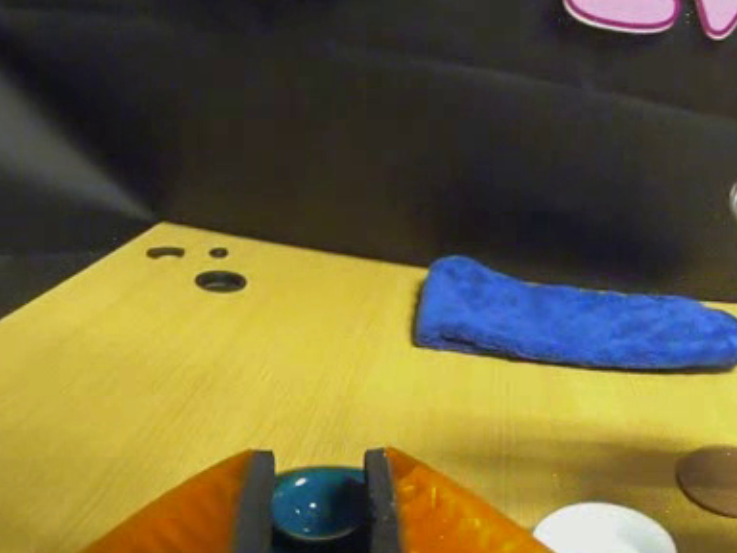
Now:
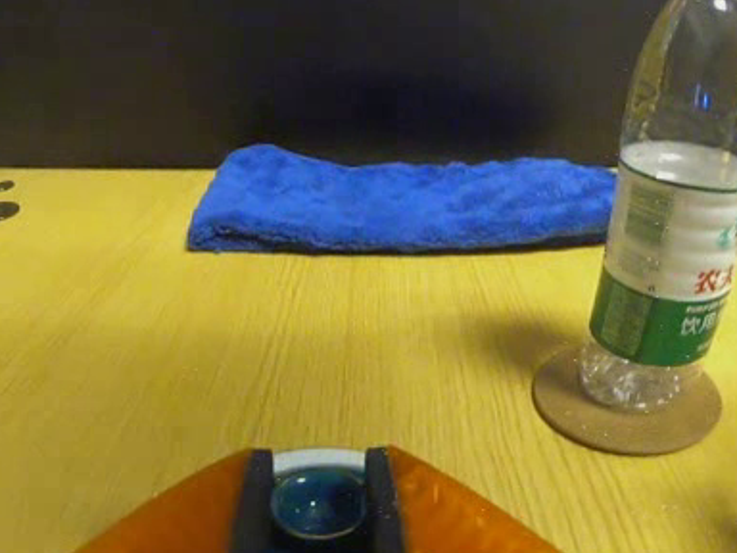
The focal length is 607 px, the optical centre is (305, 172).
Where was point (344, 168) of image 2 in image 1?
[526, 285]
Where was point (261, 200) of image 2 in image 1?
[471, 310]
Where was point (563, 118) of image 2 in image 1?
[701, 264]
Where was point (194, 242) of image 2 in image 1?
[420, 340]
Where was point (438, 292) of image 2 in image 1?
[608, 403]
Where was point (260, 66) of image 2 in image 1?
[479, 193]
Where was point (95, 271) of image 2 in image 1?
[341, 357]
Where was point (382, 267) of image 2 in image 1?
[564, 379]
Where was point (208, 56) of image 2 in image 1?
[438, 179]
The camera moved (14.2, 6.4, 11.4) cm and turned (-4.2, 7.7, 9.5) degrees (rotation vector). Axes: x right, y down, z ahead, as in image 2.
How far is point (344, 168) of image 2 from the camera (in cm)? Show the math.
In image 1: (526, 285)
Lens distortion: too large to triangulate
Depth by eye ≈ 58.8 cm
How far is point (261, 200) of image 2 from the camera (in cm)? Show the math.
In image 1: (471, 310)
Lens distortion: too large to triangulate
Depth by eye ≈ 49.5 cm
